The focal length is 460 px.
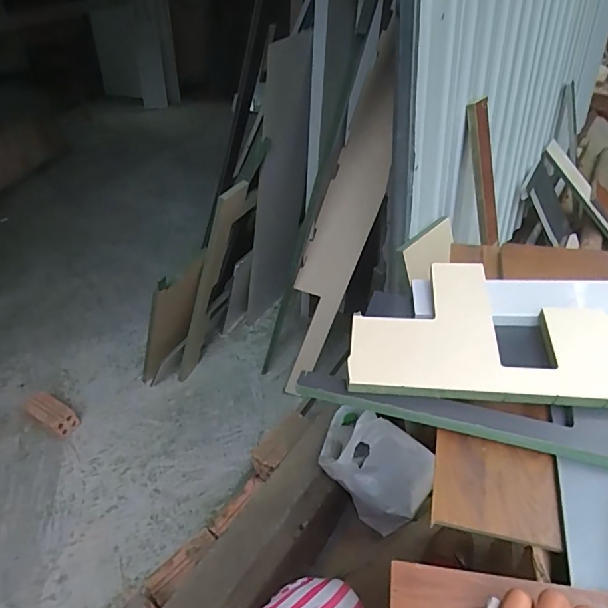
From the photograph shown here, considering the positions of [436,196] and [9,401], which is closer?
[436,196]

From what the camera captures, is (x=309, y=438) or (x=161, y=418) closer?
(x=309, y=438)

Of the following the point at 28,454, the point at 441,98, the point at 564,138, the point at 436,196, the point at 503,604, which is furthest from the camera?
the point at 564,138

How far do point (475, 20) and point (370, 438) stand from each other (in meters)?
0.84

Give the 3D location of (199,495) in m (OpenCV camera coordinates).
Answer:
(-0.286, 0.525, 1.270)

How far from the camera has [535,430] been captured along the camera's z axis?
0.47m

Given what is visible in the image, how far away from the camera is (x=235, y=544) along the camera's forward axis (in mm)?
941

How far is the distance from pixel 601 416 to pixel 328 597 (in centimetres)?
33.5

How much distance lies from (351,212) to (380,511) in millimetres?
730

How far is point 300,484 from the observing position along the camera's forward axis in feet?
3.38

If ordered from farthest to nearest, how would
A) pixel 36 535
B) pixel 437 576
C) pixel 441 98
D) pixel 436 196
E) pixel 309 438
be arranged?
pixel 36 535 → pixel 309 438 → pixel 436 196 → pixel 441 98 → pixel 437 576

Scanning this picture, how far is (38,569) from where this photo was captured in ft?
3.90

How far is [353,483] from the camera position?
0.95 meters

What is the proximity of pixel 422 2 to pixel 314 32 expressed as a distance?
0.64 meters

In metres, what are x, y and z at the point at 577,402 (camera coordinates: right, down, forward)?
(0.278, 0.100, 0.472)

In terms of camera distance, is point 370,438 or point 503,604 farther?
point 370,438

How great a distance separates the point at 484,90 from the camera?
0.99 meters

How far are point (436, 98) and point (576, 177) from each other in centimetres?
134.3

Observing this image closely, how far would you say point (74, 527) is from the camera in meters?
1.25

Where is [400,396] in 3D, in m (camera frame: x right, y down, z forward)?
(0.102, 0.098, 0.490)

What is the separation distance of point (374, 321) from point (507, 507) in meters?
0.23

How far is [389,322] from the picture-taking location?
1.801ft

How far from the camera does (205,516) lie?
1.21m
